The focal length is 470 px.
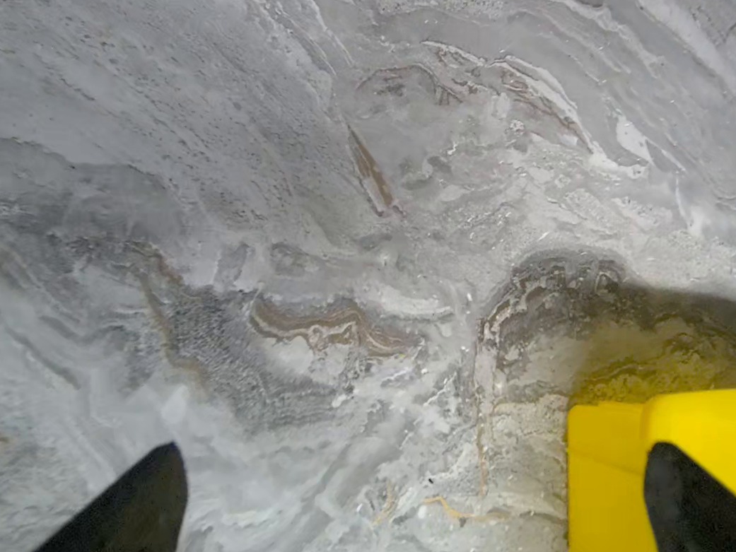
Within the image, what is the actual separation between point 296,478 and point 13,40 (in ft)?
0.775

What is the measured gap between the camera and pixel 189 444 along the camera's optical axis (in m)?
0.229

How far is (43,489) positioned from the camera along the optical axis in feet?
0.715

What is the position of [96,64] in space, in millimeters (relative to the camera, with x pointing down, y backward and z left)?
(-100, -241, 134)

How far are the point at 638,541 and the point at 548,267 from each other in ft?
0.425

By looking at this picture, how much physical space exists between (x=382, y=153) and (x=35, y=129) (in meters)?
0.166

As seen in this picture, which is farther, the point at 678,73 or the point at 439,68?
the point at 678,73

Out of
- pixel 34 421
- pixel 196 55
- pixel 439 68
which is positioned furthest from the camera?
pixel 439 68

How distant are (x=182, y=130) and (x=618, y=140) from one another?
0.268 meters

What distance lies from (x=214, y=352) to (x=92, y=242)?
2.83 inches

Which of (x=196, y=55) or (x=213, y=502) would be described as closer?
(x=213, y=502)

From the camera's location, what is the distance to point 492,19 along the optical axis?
29.1 centimetres

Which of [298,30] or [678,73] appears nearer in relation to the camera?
[298,30]

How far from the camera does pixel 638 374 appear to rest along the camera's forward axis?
0.275 meters

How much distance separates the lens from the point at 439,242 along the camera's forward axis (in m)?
0.263

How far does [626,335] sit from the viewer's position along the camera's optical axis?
27.7cm

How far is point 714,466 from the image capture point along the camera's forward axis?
273mm

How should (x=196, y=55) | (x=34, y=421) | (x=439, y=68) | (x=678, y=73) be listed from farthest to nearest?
(x=678, y=73) → (x=439, y=68) → (x=196, y=55) → (x=34, y=421)

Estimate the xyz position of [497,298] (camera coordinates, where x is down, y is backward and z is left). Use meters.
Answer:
(0.011, -0.265, -0.074)

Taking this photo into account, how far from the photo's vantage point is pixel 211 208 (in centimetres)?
24.3

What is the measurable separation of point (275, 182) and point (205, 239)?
0.043 m

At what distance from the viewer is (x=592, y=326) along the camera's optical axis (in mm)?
274

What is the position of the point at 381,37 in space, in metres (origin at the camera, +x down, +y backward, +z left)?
(-0.136, -0.273, -0.008)
